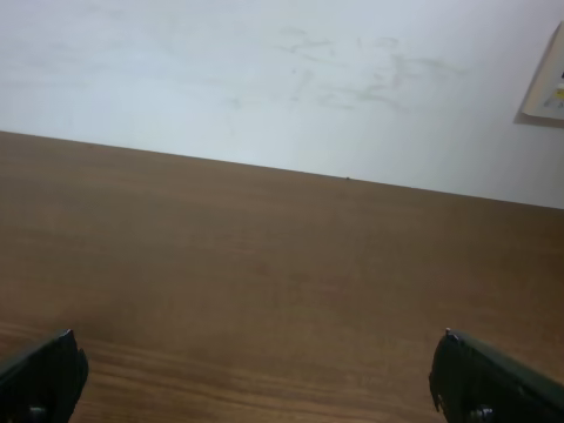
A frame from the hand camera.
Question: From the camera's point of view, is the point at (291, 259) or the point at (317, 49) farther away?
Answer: point at (317, 49)

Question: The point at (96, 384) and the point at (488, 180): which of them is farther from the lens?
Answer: point at (488, 180)

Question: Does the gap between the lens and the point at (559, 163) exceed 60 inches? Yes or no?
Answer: No.

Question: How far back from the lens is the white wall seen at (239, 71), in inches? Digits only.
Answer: 22

